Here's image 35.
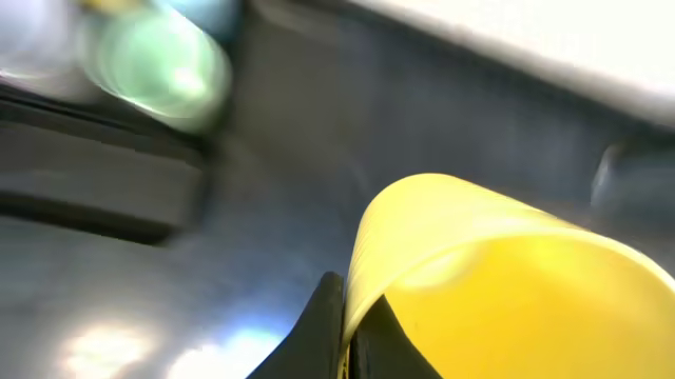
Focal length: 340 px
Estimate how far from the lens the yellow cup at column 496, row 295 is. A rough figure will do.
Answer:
13 cm
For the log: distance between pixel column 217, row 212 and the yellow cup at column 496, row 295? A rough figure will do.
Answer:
26 cm
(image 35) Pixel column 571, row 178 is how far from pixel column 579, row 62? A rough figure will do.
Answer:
18 cm
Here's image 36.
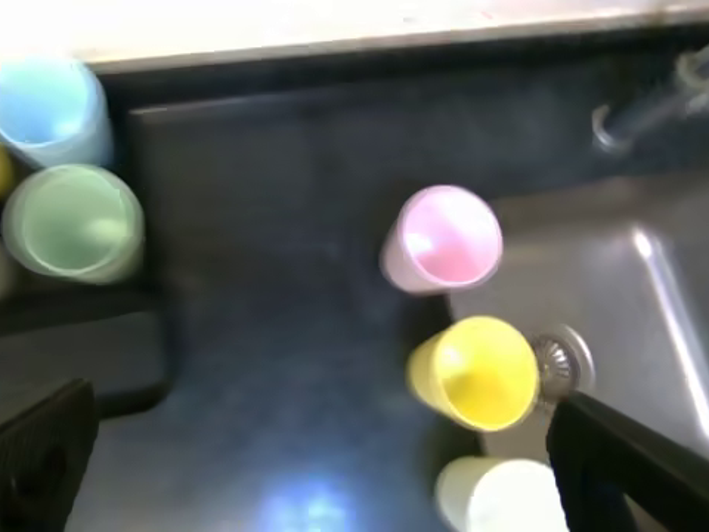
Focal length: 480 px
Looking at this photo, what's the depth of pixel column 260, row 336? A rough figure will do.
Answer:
40 cm
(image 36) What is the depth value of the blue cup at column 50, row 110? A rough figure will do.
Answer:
32 cm
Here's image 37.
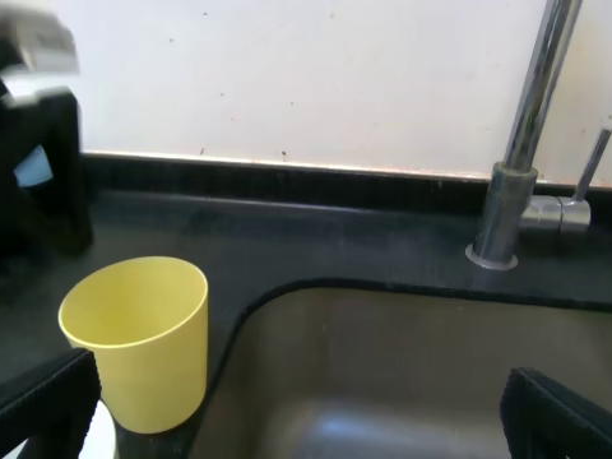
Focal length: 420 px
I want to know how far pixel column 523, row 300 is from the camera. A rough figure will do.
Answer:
37 cm
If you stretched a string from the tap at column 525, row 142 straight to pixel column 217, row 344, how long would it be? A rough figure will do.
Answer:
30 cm
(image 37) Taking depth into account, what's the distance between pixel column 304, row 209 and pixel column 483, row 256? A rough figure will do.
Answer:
21 cm
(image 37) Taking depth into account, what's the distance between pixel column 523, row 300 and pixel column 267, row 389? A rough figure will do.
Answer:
23 cm
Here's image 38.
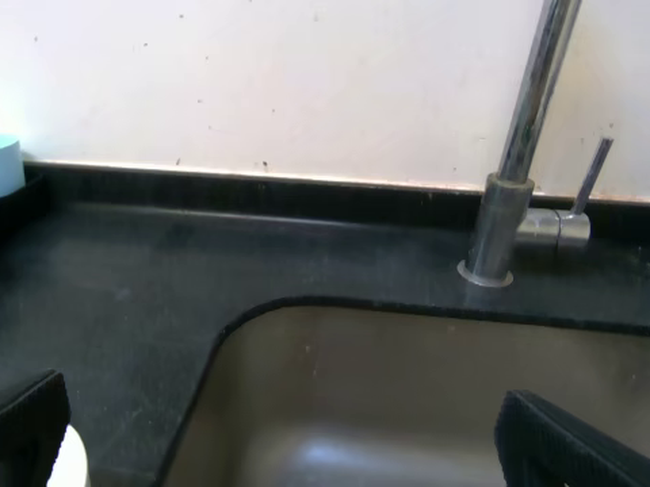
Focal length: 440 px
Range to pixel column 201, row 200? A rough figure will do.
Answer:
50 cm
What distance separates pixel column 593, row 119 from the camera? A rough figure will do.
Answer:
46 cm
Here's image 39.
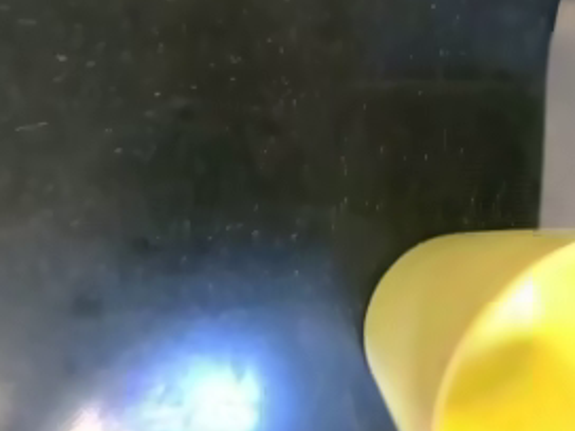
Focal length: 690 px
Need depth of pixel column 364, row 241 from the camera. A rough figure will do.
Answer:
21 cm
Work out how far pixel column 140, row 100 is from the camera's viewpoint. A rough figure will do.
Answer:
19 cm
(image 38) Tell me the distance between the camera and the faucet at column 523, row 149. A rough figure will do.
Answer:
37 cm
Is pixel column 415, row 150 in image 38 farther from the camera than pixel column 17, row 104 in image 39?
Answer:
yes
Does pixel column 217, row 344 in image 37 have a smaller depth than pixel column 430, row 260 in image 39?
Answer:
no
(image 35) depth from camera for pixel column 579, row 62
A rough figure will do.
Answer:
35 cm
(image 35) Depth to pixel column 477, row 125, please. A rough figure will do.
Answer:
43 cm
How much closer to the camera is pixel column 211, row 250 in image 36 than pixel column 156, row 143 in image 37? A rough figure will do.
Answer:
11 cm
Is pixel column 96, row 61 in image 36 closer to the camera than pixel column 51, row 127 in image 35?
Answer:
no
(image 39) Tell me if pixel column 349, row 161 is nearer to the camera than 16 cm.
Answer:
no
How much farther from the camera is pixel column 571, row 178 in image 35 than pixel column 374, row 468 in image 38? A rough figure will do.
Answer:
19 cm
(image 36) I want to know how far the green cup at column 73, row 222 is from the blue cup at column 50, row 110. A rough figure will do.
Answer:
9 cm
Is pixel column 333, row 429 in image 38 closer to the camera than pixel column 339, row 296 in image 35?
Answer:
no
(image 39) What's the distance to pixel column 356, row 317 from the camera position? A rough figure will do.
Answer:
21 cm
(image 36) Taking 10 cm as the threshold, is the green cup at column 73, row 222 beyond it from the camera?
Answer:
yes
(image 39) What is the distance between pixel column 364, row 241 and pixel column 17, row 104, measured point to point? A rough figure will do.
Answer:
11 cm
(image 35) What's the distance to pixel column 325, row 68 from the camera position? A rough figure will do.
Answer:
38 cm
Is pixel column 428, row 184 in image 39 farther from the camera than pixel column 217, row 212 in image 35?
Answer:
no
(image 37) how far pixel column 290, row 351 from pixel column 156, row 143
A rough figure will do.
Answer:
32 cm
